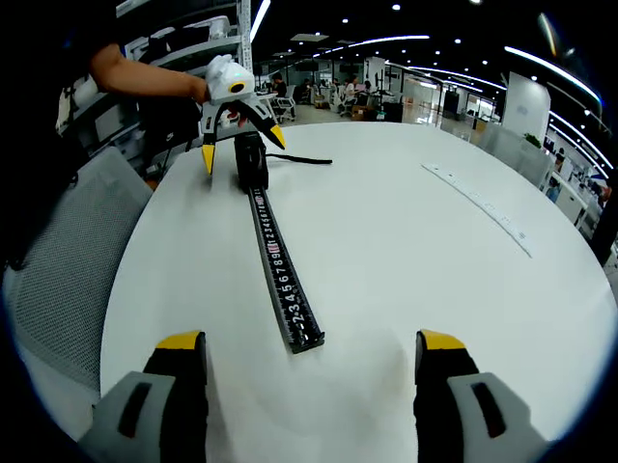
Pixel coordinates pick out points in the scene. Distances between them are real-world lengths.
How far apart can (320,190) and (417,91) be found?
6213 millimetres

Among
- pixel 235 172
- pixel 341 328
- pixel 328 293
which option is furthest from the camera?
pixel 235 172

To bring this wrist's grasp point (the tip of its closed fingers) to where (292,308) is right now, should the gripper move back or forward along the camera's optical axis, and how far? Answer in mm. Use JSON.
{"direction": "forward", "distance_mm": 20}

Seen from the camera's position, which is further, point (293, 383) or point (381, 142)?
point (381, 142)

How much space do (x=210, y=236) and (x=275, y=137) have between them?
214 mm

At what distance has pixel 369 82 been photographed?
424.1 cm

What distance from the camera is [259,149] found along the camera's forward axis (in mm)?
266

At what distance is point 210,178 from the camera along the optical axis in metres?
0.349

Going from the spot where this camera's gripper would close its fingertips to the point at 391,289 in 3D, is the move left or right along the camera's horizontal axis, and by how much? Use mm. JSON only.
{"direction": "right", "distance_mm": 67}

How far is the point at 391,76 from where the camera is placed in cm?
416.9

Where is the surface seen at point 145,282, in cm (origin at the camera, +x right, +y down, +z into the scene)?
(-19.4, 5.1, 17.4)

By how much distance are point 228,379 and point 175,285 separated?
0.379ft

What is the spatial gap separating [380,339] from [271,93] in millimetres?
5072

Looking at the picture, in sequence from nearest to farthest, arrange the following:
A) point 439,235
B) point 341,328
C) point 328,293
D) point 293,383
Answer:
point 293,383 → point 341,328 → point 328,293 → point 439,235

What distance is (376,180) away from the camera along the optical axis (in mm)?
317

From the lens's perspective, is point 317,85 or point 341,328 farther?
point 317,85

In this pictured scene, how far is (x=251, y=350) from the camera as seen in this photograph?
0.438 feet

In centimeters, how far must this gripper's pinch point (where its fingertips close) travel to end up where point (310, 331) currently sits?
0.7

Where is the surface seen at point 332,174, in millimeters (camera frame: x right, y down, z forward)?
(34, -110, 336)

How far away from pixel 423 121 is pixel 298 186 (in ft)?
19.081

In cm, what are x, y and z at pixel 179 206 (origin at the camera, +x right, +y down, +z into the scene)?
(-22.1, -5.3, 28.4)

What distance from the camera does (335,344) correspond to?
13.7 cm

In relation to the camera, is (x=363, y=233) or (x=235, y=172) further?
(x=235, y=172)

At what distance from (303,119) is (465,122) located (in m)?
4.354

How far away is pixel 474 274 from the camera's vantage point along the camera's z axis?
0.566 ft

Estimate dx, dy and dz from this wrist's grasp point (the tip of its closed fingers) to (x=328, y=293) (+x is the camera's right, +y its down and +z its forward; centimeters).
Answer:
(1.0, -1.4, 4.5)

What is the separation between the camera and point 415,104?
4207mm
